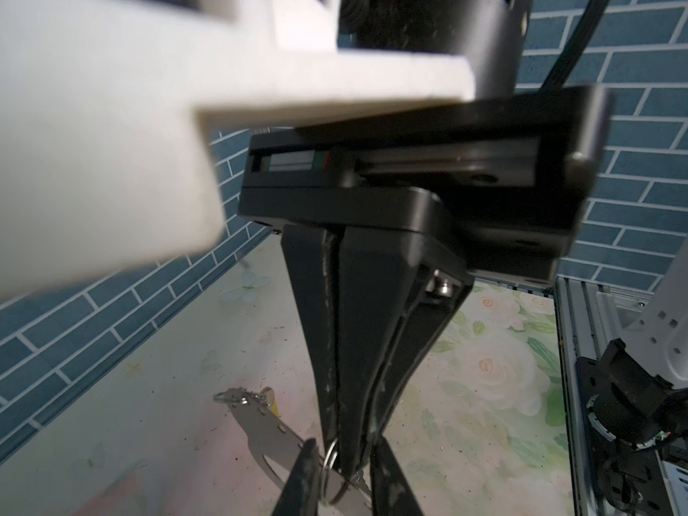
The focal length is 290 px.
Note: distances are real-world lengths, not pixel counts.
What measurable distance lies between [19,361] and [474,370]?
70.3cm

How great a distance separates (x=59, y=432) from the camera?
42.6 centimetres

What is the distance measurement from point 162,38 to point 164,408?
55.0 centimetres

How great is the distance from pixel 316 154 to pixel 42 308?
1.885 feet

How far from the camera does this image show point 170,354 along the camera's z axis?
531mm

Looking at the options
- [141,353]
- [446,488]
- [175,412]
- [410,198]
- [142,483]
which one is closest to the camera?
[410,198]

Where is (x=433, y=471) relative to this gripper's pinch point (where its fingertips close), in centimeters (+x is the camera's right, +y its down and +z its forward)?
(11.8, 20.3, 26.9)

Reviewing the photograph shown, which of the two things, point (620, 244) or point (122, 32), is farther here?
point (620, 244)

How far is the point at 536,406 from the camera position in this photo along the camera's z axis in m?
0.419

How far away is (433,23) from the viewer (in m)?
0.067

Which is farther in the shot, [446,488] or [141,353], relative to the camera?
[141,353]

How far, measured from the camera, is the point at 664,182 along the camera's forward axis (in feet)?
1.605

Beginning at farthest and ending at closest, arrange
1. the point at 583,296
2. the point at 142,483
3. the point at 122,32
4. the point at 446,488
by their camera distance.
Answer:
1. the point at 583,296
2. the point at 142,483
3. the point at 446,488
4. the point at 122,32

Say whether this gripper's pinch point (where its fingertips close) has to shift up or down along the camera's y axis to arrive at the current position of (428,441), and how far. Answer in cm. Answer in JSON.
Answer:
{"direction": "down", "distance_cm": 18.2}

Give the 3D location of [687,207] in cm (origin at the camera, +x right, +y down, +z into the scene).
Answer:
(57.0, -7.7, 49.2)

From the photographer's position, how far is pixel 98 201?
0.115ft

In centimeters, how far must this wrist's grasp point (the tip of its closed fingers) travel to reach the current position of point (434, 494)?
34.8

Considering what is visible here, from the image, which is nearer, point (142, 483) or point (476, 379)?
point (142, 483)

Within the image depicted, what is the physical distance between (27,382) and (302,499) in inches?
24.06

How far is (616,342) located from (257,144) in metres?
0.442

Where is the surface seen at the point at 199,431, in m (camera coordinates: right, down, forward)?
(-0.217, 0.244, 0.416)

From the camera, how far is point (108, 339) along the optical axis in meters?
0.523

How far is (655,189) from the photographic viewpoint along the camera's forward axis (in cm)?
49.8

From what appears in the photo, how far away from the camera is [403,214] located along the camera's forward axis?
0.068 m

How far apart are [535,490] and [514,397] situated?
11.9 centimetres

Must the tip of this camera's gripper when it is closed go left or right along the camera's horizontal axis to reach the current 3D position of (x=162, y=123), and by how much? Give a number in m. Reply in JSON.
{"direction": "left", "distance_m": 0.021}

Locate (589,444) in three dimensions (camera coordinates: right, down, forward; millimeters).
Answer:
(328, 232, 368)
